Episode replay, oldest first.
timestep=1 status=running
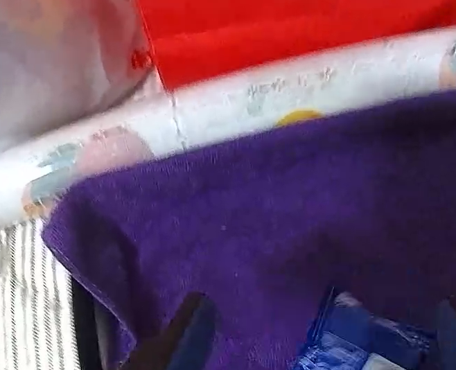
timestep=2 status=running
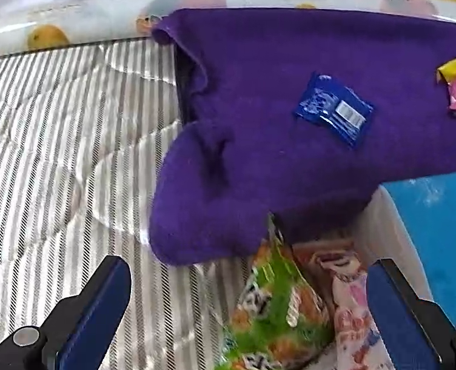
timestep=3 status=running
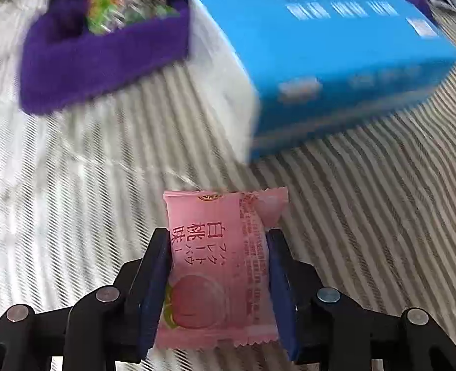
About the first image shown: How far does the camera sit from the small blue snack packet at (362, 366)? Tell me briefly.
That's 161 millimetres.
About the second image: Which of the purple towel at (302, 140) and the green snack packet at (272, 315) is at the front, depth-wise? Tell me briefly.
The green snack packet.
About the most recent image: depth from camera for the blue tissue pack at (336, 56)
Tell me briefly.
Around 119 millimetres.
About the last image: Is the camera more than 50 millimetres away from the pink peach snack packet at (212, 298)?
yes
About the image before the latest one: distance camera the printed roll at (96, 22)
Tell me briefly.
The depth is 300 millimetres.
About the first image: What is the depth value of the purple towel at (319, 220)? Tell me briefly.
216 millimetres.
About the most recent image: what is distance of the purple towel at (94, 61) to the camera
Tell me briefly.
157 millimetres from the camera.
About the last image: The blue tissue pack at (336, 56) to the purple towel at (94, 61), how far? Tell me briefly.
approx 135 millimetres
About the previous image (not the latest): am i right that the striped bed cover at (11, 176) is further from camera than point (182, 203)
yes
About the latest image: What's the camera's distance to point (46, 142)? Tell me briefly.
About 161 millimetres from the camera.
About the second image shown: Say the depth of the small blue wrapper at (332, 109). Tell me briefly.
I'd say 263 millimetres.
